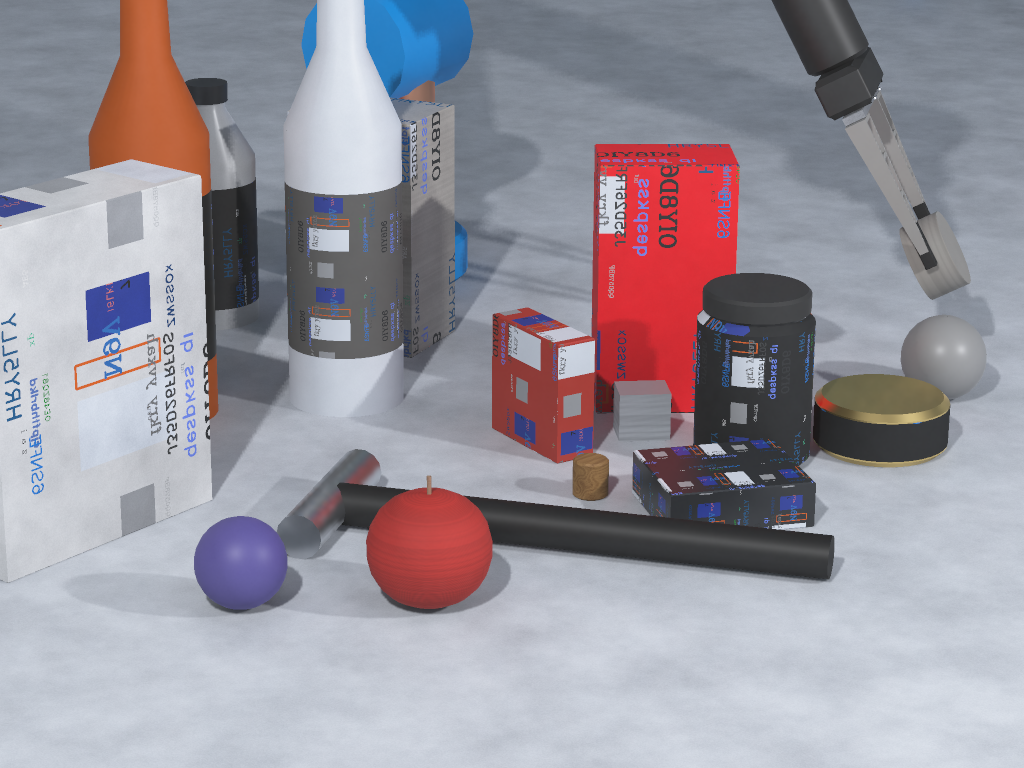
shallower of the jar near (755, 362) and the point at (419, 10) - the jar near (755, 362)
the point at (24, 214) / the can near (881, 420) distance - 0.54 metres
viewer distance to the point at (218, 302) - 1.86 metres
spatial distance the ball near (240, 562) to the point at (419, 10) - 0.65 metres
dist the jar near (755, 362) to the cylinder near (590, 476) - 0.12 metres
